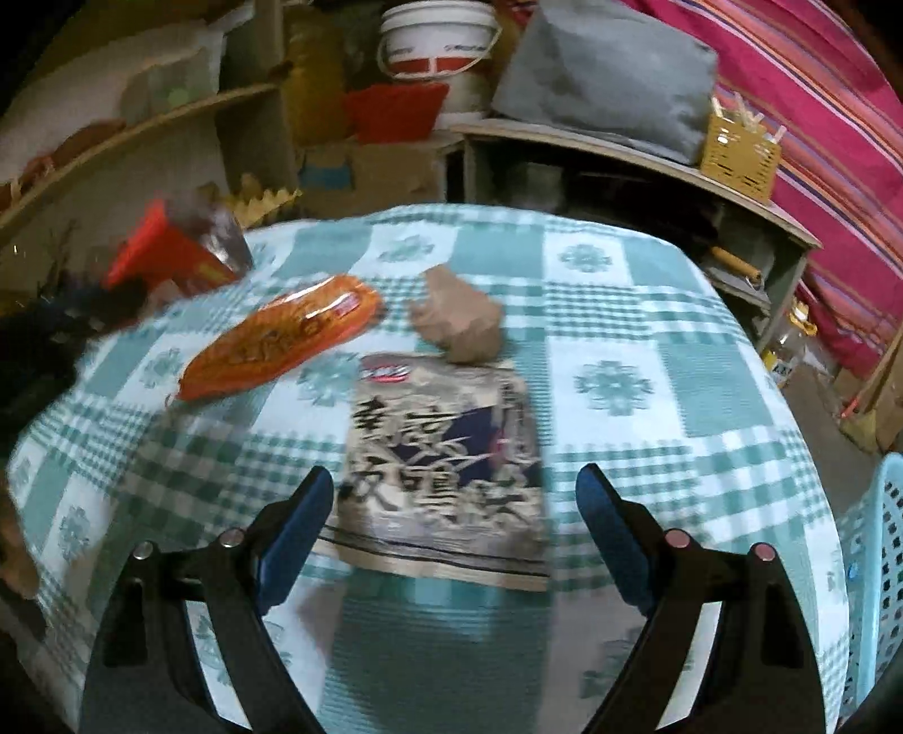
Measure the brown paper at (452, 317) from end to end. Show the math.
True span ≈ 4.9 cm
Endpoints: (426, 300), (500, 350)
Span in the image = √((500 − 426)² + (350 − 300)²) = 89 px
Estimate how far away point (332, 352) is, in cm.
20.7
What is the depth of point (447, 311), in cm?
17.1
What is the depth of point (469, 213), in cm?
31.0
